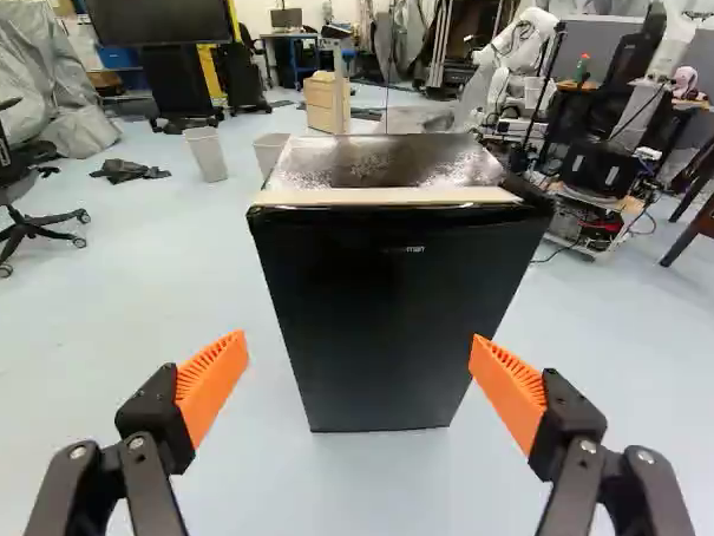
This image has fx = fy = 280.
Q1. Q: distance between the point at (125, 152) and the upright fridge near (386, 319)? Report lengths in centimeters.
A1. 419.9 centimeters

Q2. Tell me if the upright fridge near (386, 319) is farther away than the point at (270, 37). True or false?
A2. False

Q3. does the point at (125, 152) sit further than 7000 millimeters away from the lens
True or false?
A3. False

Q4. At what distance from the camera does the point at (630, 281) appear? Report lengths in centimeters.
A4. 148.9 centimeters

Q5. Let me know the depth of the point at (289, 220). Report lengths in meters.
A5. 0.433 meters

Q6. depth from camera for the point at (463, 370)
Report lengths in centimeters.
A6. 69.6 centimeters

